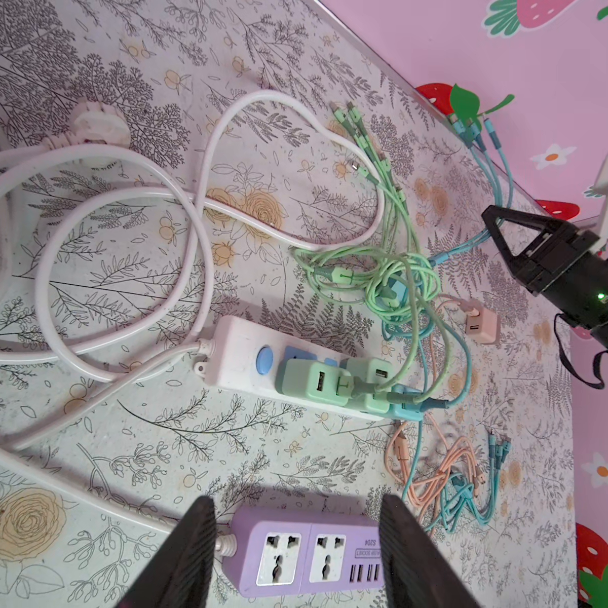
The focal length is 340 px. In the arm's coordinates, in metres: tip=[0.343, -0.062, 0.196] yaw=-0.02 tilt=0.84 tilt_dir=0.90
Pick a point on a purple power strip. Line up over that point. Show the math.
Purple power strip: pixel (332, 539)
Going straight down, the gripper lands at: (160, 426)
Gap right in the image ≈ 0.137 m
Gap up in the image ≈ -0.093 m
Image right, in the arm's axes = (cos(yaw), sin(yaw)) = (cos(-0.02), sin(-0.02)) = (1.000, -0.020)
Image up, in the arm's axes = (-sin(yaw), cos(yaw)) = (0.020, 1.000)
Move = gap right × image right + gap up × image up = 0.137 × (1.000, -0.020) + (-0.093) × (0.020, 1.000) = (0.135, -0.096) m
Target = tip + move = (0.343, -0.062) + (0.135, -0.096) = (0.478, -0.158) m
Distance to move = √(0.135² + (-0.096)²) = 0.166 m
Lined up before the move (within 0.02 m)? 0.166 ≥ 0.02, so no
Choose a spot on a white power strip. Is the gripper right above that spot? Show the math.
White power strip: pixel (251, 349)
Going straight down, the gripper lands at: (160, 426)
Gap right in the image ≈ 0.056 m
Gap up in the image ≈ 0.052 m
Image right, in the arm's axes = (cos(yaw), sin(yaw)) = (cos(-0.02), sin(-0.02)) = (1.000, -0.020)
Image up, in the arm's axes = (-sin(yaw), cos(yaw)) = (0.020, 1.000)
Move = gap right × image right + gap up × image up = 0.056 × (1.000, -0.020) + 0.052 × (0.020, 1.000) = (0.057, 0.051) m
Target = tip + move = (0.343, -0.062) + (0.057, 0.051) = (0.400, -0.011) m
Distance to move = √(0.057² + 0.051²) = 0.076 m
Lined up (within 0.02 m)? 0.076 ≥ 0.02, so no
